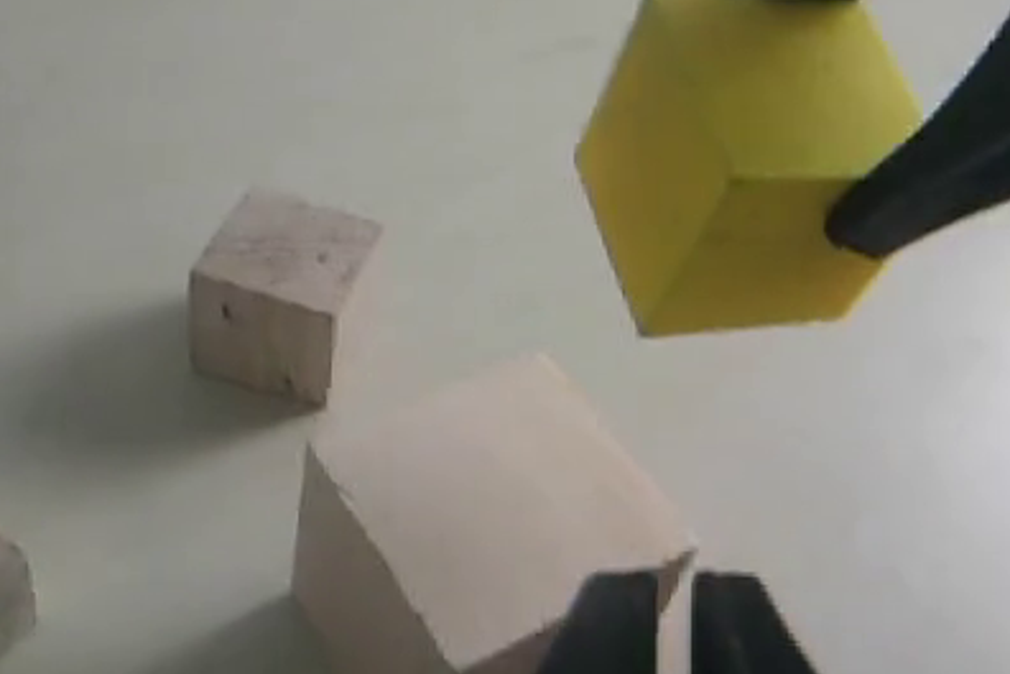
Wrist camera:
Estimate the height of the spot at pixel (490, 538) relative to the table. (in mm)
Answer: 80 mm
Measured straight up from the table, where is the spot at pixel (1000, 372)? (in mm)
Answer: 0 mm
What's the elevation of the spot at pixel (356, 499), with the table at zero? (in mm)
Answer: 79 mm
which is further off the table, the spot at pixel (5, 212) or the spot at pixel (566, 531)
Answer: the spot at pixel (566, 531)
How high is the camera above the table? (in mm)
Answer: 358 mm
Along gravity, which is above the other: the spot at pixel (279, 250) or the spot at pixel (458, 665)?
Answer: the spot at pixel (458, 665)
